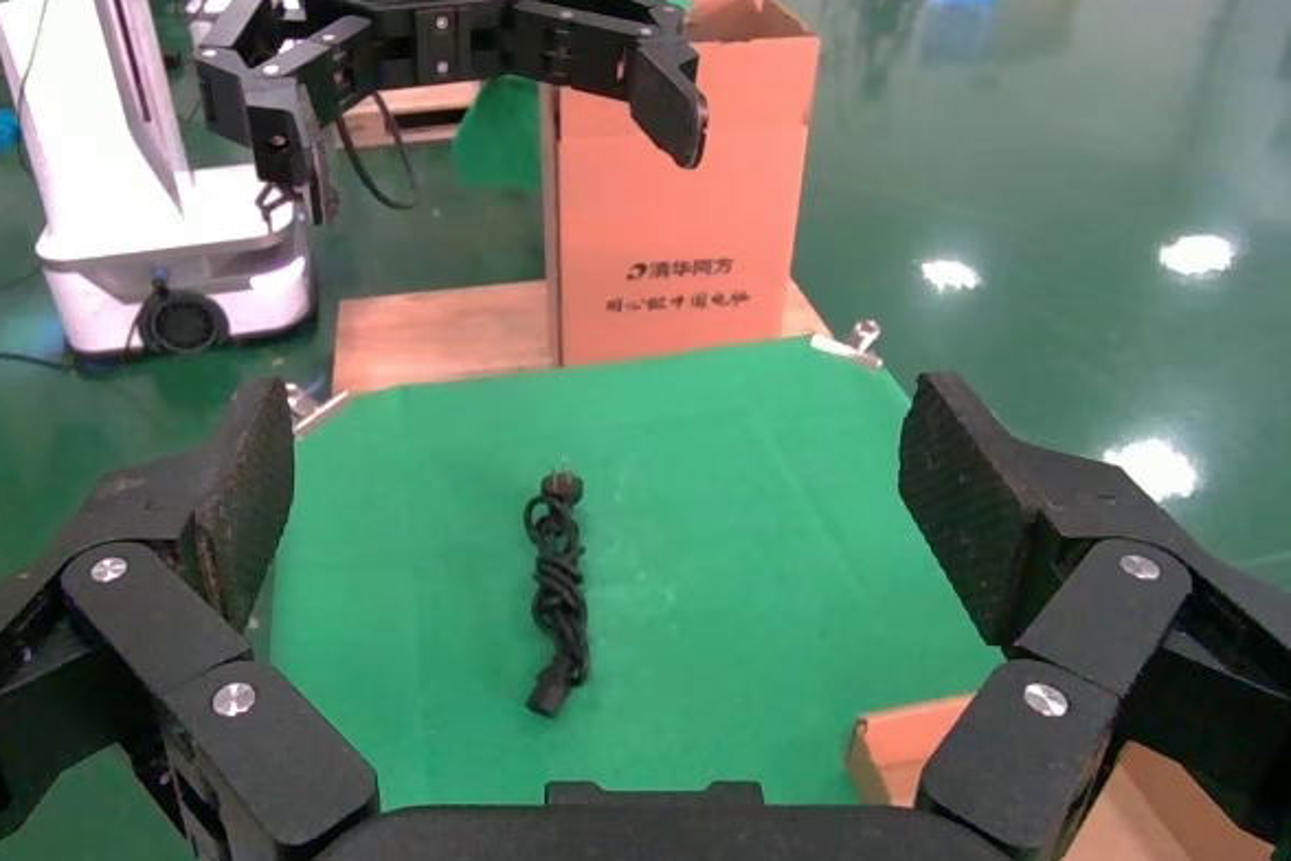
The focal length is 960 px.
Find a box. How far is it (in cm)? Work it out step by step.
Pixel: (668, 236)
Edge pixels: (554, 181), (802, 172)
Span in pixels = √((802 − 554)² + (181 − 172)²) = 248 px
True span ≈ 41.4 cm
Depth = focal length × true span ÷ span in pixels = 960 × 41.4 ÷ 248 = 160.3 cm
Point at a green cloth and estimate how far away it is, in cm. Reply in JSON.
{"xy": [778, 622], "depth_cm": 71.8}
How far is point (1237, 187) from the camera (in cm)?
267.3
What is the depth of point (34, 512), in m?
2.07
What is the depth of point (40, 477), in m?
2.16
